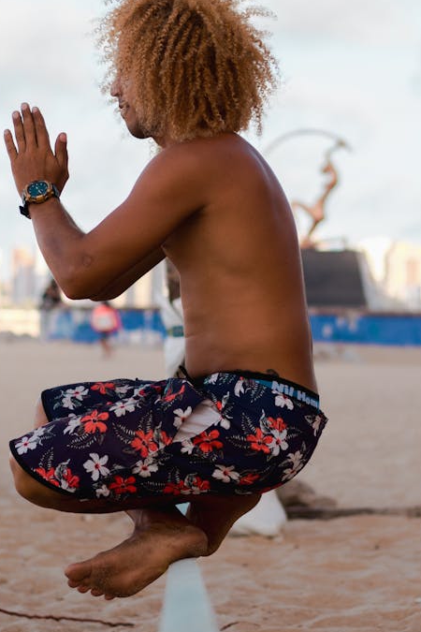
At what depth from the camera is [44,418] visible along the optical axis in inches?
105

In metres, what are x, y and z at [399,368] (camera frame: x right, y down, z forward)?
(4.33, 1.19, 26.86)

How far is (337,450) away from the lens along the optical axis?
11.7 meters

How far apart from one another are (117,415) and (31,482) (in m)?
0.23

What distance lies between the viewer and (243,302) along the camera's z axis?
256 cm

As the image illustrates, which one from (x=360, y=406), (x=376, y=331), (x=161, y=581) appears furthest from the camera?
(x=376, y=331)

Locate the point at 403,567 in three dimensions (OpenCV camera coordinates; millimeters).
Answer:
(1030, 1339, 6327)

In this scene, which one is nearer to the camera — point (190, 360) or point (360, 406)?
point (190, 360)

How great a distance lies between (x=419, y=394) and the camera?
1876 cm

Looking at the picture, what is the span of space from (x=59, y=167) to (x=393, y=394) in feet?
53.9

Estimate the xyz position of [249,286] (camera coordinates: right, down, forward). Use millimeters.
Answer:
(85, -63, 2568)

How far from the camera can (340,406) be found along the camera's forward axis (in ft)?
54.3

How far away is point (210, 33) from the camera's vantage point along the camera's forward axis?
8.58ft

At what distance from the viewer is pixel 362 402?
17.4 m

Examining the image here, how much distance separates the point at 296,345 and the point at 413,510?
5494 millimetres

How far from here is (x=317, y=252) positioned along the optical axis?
36.8m

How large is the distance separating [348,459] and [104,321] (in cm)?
1776

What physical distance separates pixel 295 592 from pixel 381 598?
1.36 ft

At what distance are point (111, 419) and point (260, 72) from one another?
0.88 metres

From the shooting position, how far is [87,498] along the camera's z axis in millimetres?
2530

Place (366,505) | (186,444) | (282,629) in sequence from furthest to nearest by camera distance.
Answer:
(366,505) > (282,629) > (186,444)

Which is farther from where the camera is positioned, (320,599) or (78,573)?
(320,599)

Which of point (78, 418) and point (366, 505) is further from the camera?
point (366, 505)
